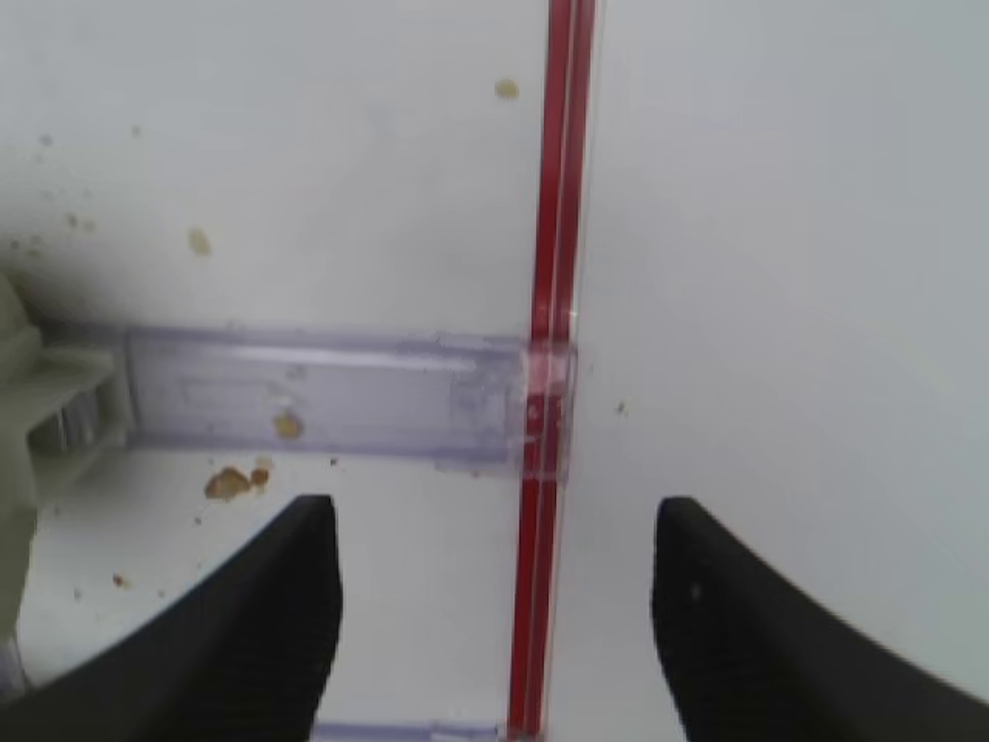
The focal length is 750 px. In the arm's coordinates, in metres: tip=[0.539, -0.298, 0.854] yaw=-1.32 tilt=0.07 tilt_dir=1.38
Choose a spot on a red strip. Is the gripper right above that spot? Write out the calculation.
Red strip: at (549, 373)
Going straight down, the gripper lands at: (515, 361)
Offset right in the image ≈ 0.009 m
Offset up in the image ≈ -0.003 m
Image right, in the arm's axes = (cos(yaw), sin(yaw)) = (cos(-1.32), sin(-1.32)) = (0.248, -0.969)
Image up, in the arm's axes = (-sin(yaw), cos(yaw)) = (0.969, 0.248)
Move = offset right × image right + offset up × image up = 0.009 × (0.248, -0.969) + (-0.003) × (0.969, 0.248) = (-0.001, -0.009) m
Goal = tip + move = (0.539, -0.298) + (-0.001, -0.009) = (0.538, -0.307) m
Distance to move = √((-0.001)² + (-0.009)²) = 0.009 m
Lined up (within 0.02 m)? 0.009 < 0.02, so yes
